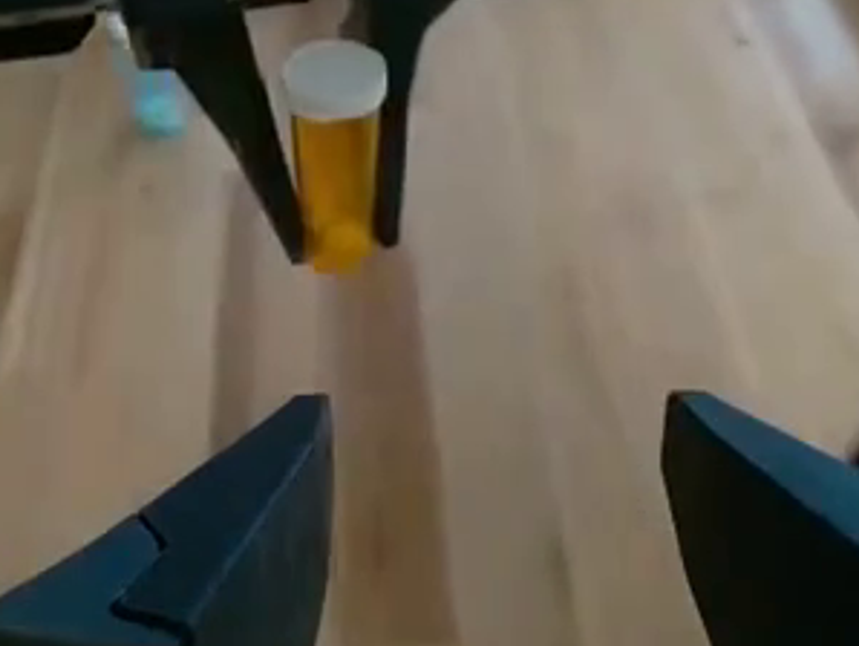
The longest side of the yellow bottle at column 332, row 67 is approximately 6.8 cm.
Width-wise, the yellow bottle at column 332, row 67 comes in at 2.2 cm.
